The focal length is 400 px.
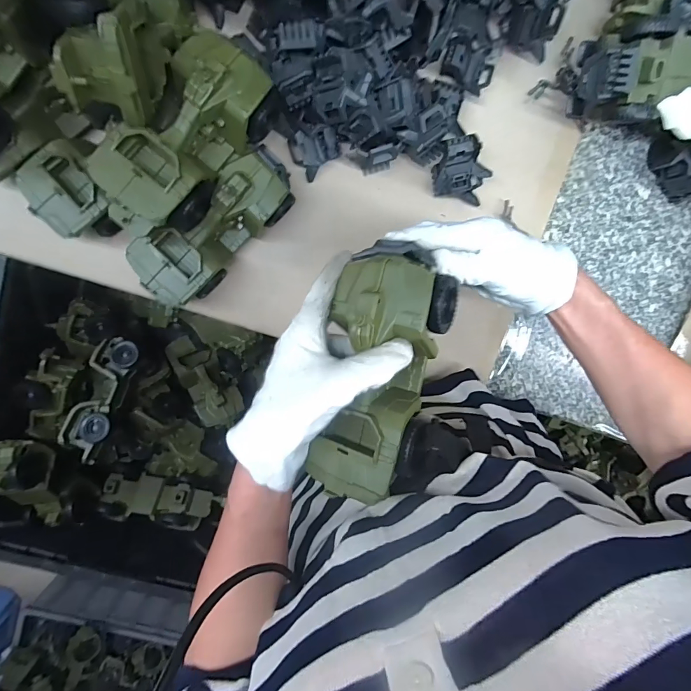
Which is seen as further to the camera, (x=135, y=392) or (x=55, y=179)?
(x=135, y=392)

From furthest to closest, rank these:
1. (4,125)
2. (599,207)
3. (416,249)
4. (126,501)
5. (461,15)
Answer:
(126,501) → (599,207) → (461,15) → (4,125) → (416,249)

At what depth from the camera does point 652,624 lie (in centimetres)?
15.7

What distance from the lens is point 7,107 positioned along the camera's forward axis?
0.380 m

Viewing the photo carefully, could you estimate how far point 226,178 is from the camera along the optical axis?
1.303ft

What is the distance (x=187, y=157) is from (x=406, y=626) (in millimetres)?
387

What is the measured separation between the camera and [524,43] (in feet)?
1.432

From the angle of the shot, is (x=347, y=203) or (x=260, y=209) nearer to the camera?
(x=260, y=209)

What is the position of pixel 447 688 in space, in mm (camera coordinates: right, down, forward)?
(43, 142, 167)

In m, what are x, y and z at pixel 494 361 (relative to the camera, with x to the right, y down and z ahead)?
(0.190, 0.020, 0.513)

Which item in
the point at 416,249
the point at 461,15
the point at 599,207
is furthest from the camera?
the point at 599,207

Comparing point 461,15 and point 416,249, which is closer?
point 416,249

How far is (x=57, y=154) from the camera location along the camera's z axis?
0.392 metres

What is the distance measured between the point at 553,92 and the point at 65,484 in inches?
32.77

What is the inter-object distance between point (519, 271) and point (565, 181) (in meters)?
0.243

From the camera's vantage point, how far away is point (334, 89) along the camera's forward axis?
0.381 metres

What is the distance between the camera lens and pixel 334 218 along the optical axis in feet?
1.576

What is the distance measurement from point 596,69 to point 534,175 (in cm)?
11.1

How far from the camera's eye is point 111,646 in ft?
3.674

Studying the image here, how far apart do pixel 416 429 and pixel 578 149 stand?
1.346 feet

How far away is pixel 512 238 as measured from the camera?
32.2 cm

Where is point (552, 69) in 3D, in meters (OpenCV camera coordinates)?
(0.234, -0.312, 0.455)

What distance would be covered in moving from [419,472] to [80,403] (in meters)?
0.539
